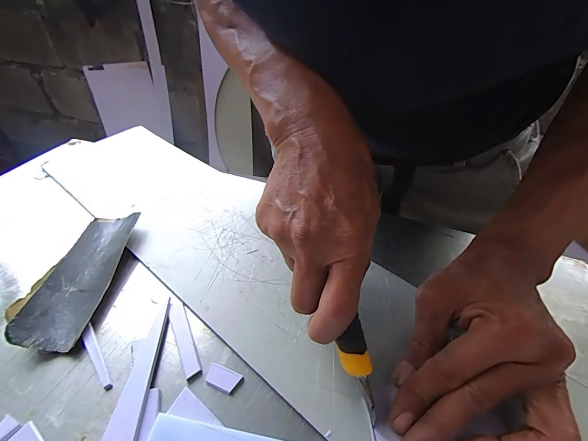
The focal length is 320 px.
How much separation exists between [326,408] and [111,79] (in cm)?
141.9

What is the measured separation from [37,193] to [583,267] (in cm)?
58.8

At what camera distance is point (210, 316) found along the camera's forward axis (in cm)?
25.3

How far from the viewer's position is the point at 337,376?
22.0cm

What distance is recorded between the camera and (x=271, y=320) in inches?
9.87

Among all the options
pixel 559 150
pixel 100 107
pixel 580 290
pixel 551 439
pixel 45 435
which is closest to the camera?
pixel 551 439

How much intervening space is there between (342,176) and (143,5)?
1.128 m

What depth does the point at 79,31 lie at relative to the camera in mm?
1156

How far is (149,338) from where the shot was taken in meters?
0.238

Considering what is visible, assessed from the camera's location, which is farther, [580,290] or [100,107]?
[100,107]

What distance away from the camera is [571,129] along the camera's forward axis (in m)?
0.250

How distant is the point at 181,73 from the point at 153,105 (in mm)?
154

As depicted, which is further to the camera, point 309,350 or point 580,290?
point 580,290

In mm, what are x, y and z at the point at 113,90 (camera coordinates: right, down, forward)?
(-693, -499, 1250)

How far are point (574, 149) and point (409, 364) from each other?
20.0cm

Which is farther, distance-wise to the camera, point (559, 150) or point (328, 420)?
point (559, 150)

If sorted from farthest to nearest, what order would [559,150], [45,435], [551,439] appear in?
[559,150], [45,435], [551,439]

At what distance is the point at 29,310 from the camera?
9.56 inches

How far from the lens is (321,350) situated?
232 millimetres

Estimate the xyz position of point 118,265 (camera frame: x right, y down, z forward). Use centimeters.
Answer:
(-15.3, 4.0, 28.0)

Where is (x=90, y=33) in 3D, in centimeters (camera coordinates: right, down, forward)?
(-70.8, -65.2, 114.0)

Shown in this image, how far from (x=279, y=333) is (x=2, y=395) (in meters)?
0.187

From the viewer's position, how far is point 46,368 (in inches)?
8.89
